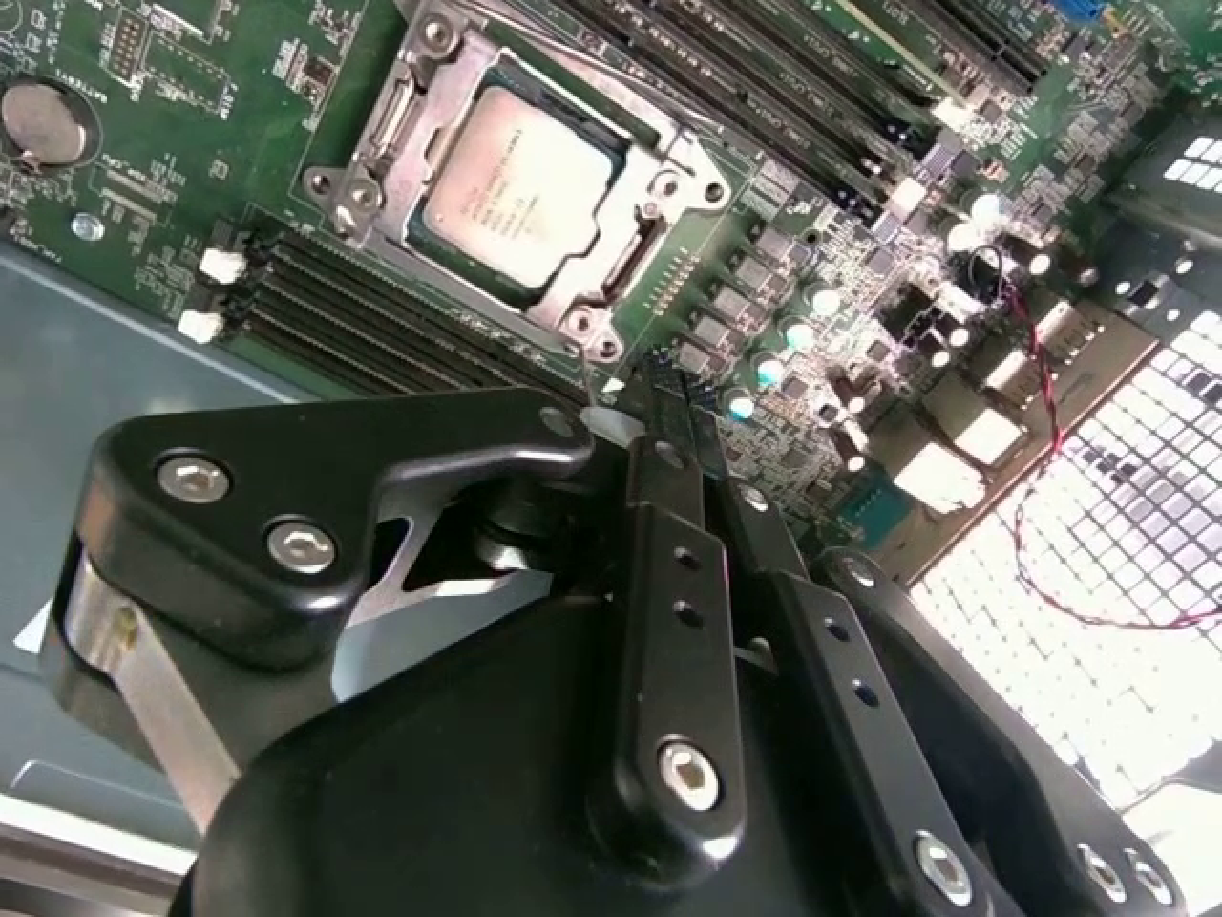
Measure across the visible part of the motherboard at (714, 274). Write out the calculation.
Real size ≈ 29.7 cm
Opposite edges: (71, 274), (1096, 274)
Size in pixels = 1096 − 71 = 1025 px
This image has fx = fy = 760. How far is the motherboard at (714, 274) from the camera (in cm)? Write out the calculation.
Depth = focal length × real size ÷ size in pixels = 760 × 29.7 ÷ 1025 = 22.0 cm
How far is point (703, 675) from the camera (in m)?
0.074
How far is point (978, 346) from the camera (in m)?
0.237
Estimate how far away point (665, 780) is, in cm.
6.1
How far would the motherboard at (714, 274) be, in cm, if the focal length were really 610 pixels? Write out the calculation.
Depth = focal length × real size ÷ size in pixels = 610 × 29.7 ÷ 1025 = 17.7 cm
